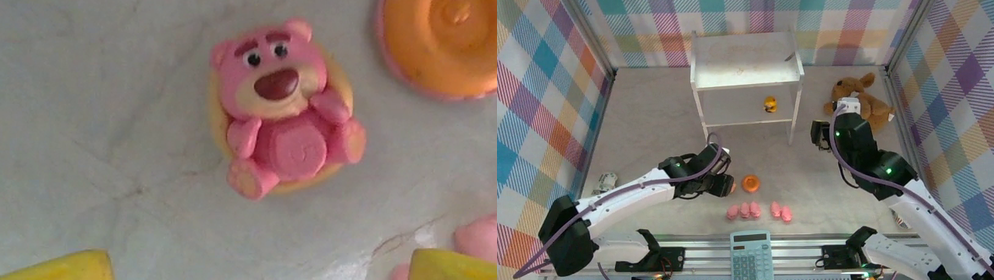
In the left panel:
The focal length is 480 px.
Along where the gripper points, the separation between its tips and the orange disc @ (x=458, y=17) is 10.0 cm.
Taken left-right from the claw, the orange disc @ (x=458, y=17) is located 7.3 cm to the right.
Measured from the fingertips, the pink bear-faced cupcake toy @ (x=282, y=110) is 6.7 cm away.
